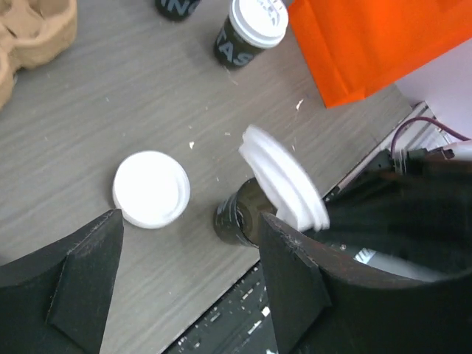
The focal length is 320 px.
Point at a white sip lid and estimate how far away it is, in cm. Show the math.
Pixel: (285, 182)
Opposite edges: (251, 125), (311, 228)
Apparent size = √((311 − 251)² + (228 − 125)²) = 119 px
Actual size ≈ 8.4 cm
Distance from the camera = focal length × actual size ÷ apparent size = 320 × 8.4 ÷ 119 = 22.6 cm
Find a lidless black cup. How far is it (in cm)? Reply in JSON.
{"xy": [237, 214], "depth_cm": 36.8}
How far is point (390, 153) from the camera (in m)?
0.61
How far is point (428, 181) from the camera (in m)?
0.18
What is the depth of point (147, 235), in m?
0.41
